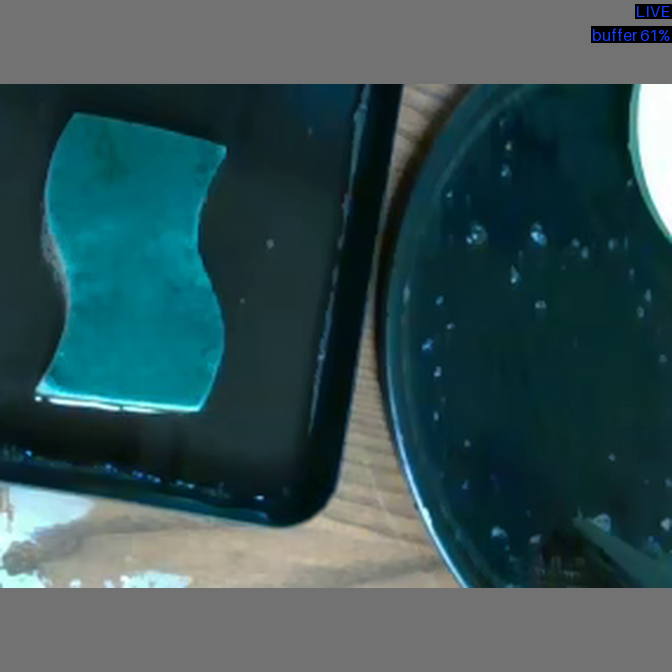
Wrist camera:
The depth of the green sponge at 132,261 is 30 cm.
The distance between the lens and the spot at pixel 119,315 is 30 cm.
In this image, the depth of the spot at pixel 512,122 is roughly 40 cm.
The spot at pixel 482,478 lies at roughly 38 cm from the camera.
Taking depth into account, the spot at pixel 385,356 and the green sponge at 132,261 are 13 cm apart.
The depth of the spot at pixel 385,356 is 36 cm.
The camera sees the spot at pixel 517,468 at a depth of 39 cm.
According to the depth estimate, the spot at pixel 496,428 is 39 cm from the camera.
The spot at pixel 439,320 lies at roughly 38 cm from the camera.
